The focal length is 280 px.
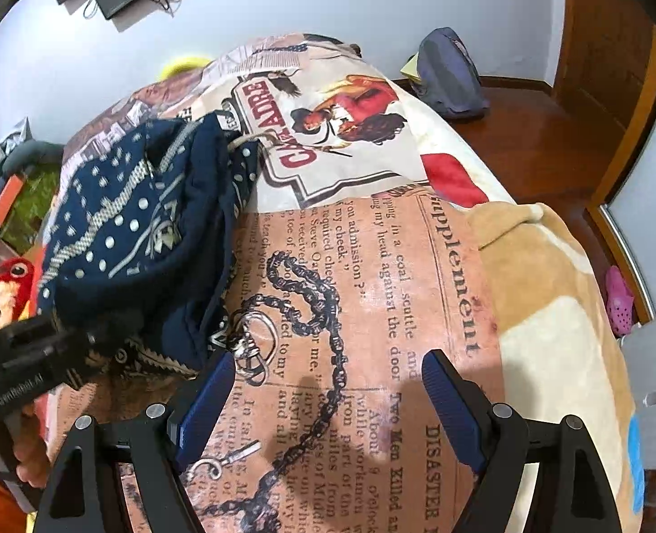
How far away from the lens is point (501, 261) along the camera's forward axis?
0.17m

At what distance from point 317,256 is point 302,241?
2.2 cm

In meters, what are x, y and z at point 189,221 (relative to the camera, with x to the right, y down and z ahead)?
(-0.098, -0.033, 0.178)

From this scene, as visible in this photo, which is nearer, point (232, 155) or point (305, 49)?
point (232, 155)

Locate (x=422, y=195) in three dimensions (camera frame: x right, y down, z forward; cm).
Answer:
(8.3, -6.3, 23.0)

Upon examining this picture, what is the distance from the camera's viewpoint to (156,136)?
20.4 centimetres

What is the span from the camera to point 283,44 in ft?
1.46

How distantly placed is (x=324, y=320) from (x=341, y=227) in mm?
76

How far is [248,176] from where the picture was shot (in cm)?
24.9

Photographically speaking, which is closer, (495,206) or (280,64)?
(495,206)

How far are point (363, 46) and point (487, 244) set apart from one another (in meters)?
1.32

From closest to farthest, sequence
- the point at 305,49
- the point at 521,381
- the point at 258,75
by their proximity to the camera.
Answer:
1. the point at 521,381
2. the point at 258,75
3. the point at 305,49

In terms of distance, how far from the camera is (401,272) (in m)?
0.19

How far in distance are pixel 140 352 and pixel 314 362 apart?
0.436ft

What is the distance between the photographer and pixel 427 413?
0.15m

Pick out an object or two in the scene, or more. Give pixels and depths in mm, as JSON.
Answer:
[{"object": "printed bedspread", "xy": [380, 300], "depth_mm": 190}]

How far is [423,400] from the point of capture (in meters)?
0.15

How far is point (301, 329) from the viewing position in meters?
0.19
